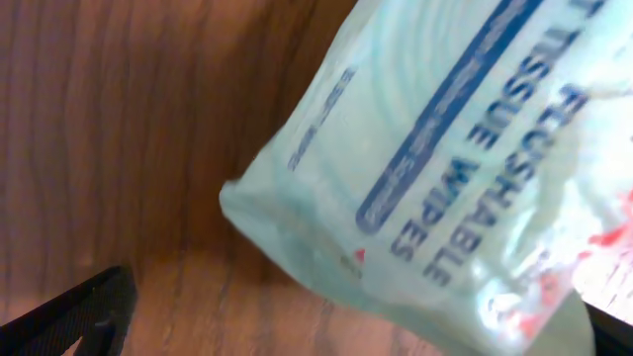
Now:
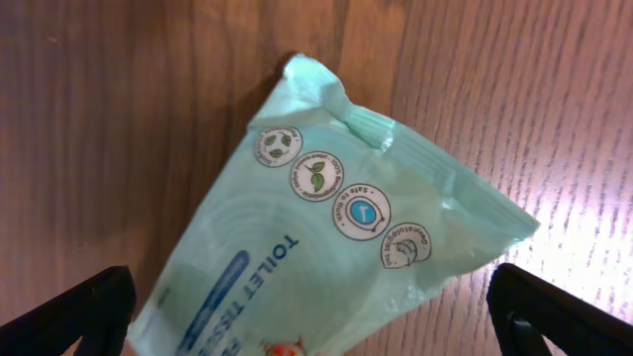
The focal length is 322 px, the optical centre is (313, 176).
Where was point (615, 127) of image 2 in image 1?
out of view
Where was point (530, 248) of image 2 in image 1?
out of view
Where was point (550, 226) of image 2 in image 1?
out of view
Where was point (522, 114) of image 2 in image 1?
out of view
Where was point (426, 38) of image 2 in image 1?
out of view
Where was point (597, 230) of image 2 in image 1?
out of view
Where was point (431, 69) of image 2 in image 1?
out of view
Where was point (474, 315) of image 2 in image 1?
out of view
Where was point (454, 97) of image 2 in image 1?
out of view
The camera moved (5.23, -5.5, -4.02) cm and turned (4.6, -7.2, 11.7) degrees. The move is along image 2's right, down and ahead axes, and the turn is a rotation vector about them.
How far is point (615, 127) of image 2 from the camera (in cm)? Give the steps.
Match in image 1: out of view, so can't triangulate
Depth ≈ 10.4 cm
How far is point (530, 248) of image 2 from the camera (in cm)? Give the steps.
Match in image 1: out of view, so can't triangulate
Depth ≈ 11.3 cm
